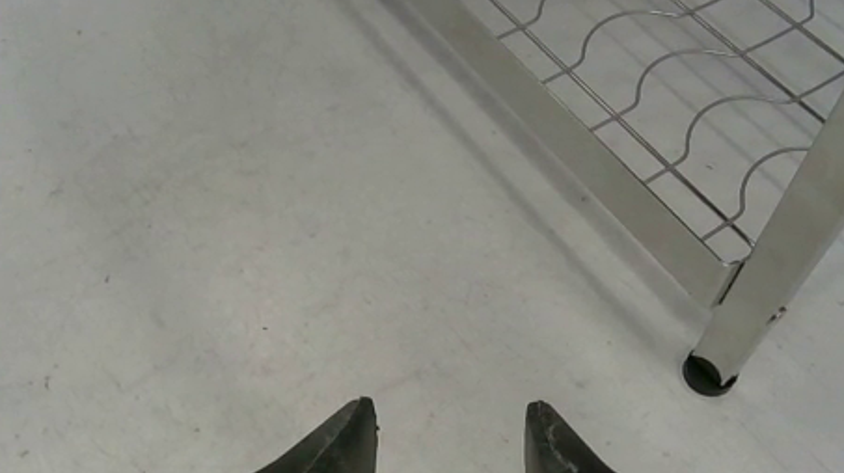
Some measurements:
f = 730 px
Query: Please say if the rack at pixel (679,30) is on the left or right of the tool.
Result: right
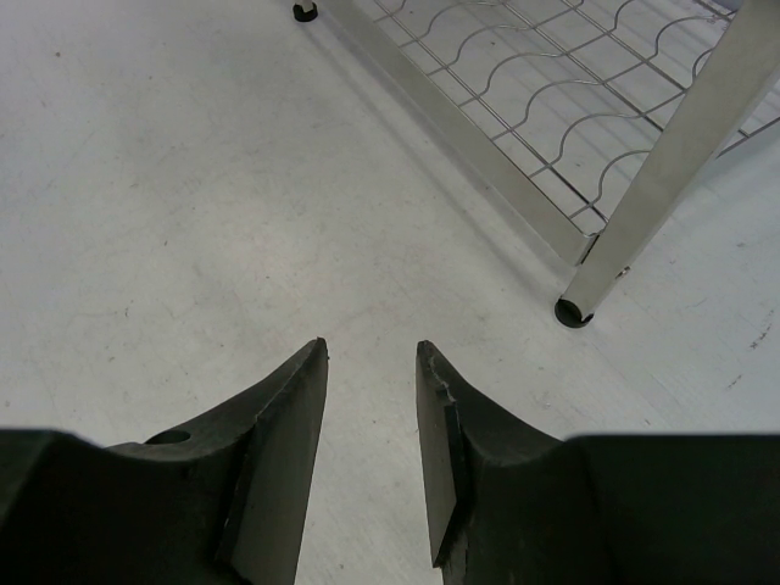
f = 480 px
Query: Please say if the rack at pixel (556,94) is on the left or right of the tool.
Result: right
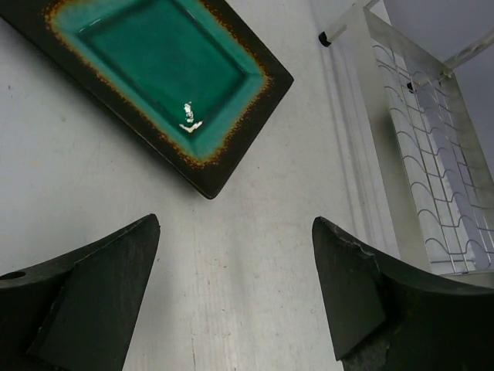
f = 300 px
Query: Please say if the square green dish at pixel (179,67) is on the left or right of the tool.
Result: left
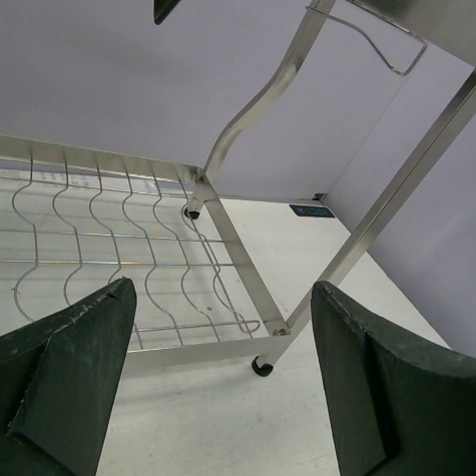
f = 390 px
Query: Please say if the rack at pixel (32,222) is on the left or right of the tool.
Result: left
